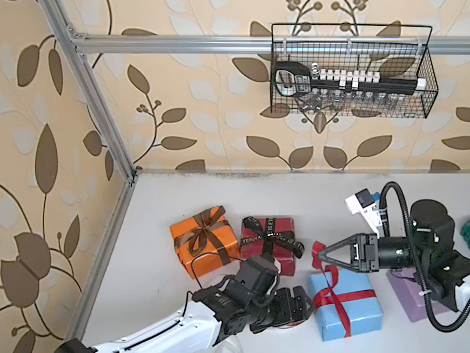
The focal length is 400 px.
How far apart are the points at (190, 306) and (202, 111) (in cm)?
66.3
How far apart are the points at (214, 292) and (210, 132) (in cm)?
63.5
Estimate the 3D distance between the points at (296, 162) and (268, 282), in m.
0.615
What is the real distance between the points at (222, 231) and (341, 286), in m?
0.334
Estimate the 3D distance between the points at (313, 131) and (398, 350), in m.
0.630
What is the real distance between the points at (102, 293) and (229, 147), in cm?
52.6
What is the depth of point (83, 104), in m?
1.042
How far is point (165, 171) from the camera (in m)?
1.240
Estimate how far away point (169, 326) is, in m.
0.535
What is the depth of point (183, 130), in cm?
114.2
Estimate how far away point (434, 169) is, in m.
1.251
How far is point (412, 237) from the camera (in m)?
0.650
